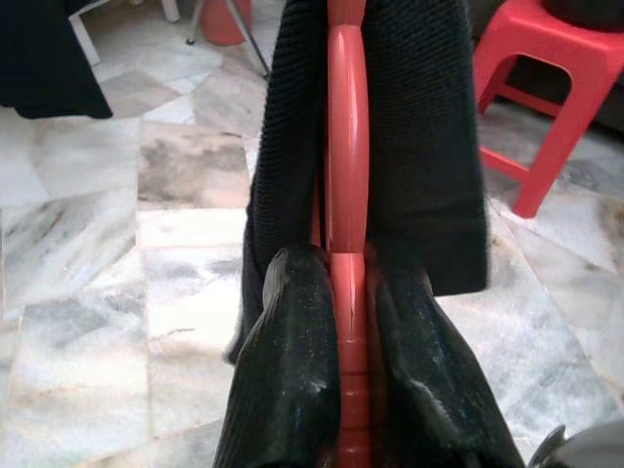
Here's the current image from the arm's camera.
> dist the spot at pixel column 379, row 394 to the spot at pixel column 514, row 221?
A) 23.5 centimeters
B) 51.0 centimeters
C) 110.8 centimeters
C) 110.8 centimeters
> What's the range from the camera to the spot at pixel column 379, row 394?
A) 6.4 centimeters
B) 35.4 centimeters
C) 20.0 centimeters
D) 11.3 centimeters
A) 6.4 centimeters
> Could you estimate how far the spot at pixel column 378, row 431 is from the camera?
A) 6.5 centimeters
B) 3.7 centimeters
A) 6.5 centimeters
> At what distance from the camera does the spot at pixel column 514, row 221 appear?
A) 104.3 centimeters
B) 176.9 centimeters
A) 104.3 centimeters
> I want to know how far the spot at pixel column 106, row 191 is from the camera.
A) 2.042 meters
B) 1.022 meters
B) 1.022 meters
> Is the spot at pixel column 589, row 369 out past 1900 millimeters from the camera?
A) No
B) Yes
A) No
